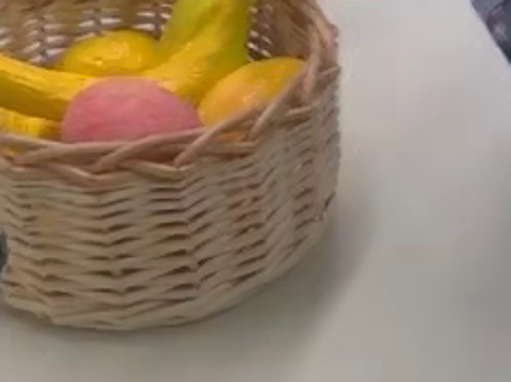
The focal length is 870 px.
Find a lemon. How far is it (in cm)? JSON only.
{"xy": [121, 51], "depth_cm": 42.6}
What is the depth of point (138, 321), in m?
0.349
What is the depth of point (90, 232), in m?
0.315
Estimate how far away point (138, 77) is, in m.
0.385
